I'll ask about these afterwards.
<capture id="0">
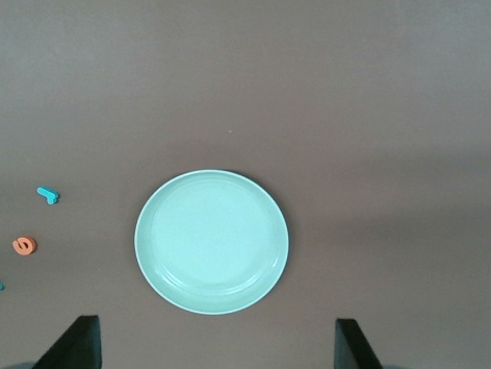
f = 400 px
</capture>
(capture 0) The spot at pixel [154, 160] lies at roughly 52 cm from the camera.
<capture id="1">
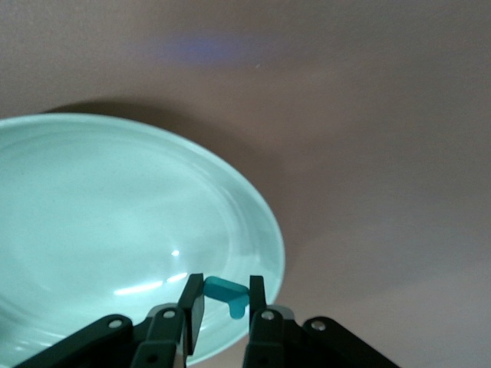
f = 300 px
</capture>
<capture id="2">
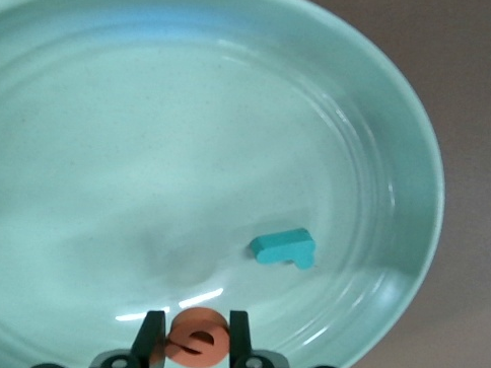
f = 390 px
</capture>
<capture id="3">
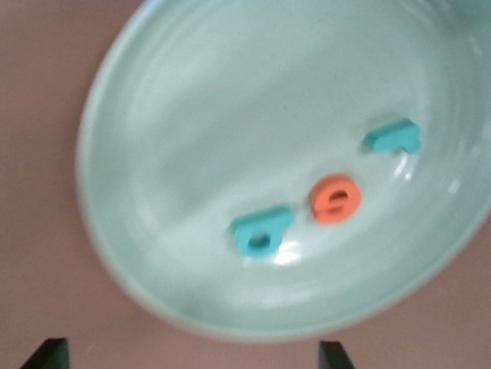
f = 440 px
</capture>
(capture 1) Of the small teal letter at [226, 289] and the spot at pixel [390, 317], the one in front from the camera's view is the small teal letter at [226, 289].
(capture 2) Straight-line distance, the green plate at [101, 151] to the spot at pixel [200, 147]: 3 cm.
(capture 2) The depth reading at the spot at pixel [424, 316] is 22 cm.
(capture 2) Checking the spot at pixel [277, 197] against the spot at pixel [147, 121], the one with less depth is the spot at pixel [147, 121].
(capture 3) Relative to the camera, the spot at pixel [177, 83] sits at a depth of 18 cm.
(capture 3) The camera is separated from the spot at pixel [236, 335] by 23 cm.
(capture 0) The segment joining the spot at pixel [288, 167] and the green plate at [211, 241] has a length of 14 cm.
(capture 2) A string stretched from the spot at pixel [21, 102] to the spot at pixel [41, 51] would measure 2 cm.
